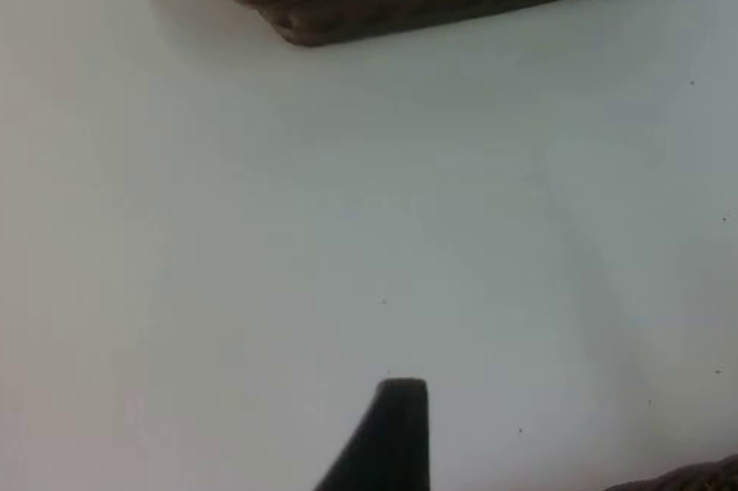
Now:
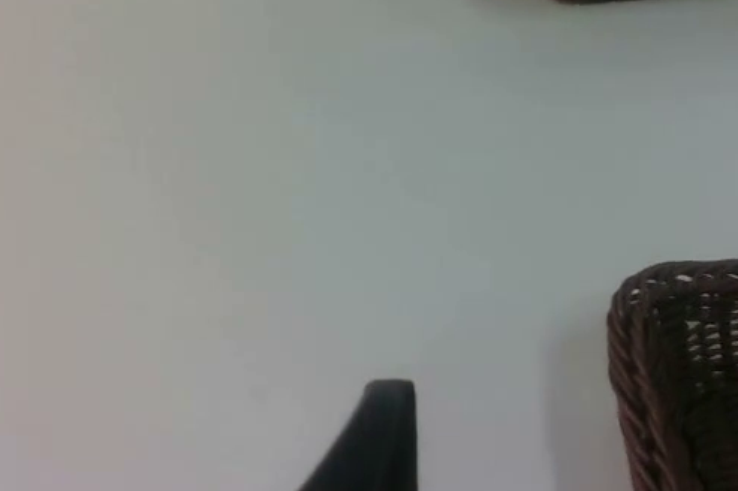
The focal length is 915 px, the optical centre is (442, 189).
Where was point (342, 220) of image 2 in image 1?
[33, 444]
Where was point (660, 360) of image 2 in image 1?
out of view
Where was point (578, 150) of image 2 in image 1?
[343, 276]
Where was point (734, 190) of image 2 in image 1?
[531, 310]
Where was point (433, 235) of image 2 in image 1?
[165, 446]
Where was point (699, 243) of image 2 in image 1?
[499, 395]
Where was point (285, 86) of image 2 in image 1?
out of view
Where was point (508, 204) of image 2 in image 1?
[261, 376]
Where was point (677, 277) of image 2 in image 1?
out of view
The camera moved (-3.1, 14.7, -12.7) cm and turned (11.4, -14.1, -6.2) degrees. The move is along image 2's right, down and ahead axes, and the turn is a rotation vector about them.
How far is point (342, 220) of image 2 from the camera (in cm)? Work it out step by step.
In image 1: (33, 444)
Lens distortion: small
Corrected for the turn = (33, 444) rotated by (-11.4, 14.1, 6.2) degrees = (228, 590)
Parallax in y = 590 - 220 = 370 px
Pixels from centre = 590 - 189 = 401 px
Depth = (focal length * move down - pixels from centre * move ahead) / parallax = (915 * 14.7 - 401 * (-12.7)) / 370 = (13450.5 - (-5092.7)) / 370 = 18543.2 / 370 = 50.1 cm
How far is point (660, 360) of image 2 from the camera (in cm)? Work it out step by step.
In image 1: out of view, so can't triangulate
Depth ~ 39.7 cm
